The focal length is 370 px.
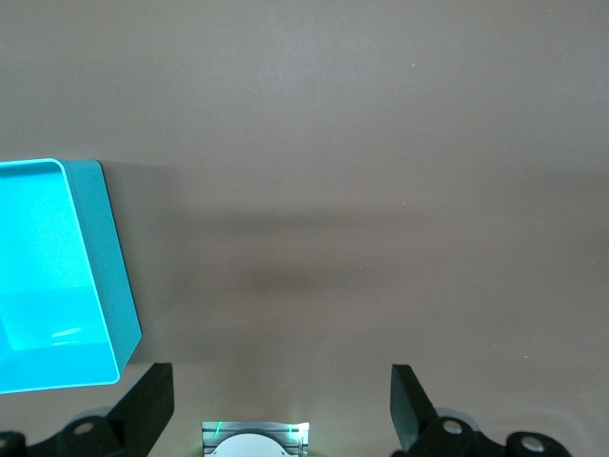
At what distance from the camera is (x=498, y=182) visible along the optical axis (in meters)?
0.558

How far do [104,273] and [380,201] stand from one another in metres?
0.411

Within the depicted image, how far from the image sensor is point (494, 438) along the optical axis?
0.693 metres

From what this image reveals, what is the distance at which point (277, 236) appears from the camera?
57.5 centimetres

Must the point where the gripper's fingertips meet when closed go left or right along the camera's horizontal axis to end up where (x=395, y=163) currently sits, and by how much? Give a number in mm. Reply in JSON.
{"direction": "right", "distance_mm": 141}

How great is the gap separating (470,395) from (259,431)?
1.289ft

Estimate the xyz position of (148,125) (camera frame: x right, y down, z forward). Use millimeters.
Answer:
(-227, -154, 525)

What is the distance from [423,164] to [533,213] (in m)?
0.195

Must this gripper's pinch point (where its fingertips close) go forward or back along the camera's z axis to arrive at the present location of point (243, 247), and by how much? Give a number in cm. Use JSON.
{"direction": "forward", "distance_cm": 41.4}

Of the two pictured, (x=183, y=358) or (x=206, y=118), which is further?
(x=183, y=358)

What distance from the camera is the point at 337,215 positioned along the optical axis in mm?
567

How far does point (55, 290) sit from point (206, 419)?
1.119 ft

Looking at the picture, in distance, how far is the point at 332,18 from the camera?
1.615ft

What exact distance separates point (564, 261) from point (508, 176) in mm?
179

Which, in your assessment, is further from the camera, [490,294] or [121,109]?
[490,294]

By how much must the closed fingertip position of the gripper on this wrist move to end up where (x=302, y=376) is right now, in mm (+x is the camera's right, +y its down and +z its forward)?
(1, 191, 483)

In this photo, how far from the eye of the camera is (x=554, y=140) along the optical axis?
21.32 inches

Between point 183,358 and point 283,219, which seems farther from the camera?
point 183,358

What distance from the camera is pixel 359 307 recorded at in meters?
0.611

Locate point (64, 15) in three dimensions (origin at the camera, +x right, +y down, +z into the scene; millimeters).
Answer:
(-322, -287, 485)

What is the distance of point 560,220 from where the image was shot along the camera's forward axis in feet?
1.890

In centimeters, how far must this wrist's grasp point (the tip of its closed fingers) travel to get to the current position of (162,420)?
5.2

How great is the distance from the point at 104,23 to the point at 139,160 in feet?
0.599

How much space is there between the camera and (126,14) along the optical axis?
0.486m

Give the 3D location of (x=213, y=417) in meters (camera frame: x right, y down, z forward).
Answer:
(-0.171, 0.337, 0.668)
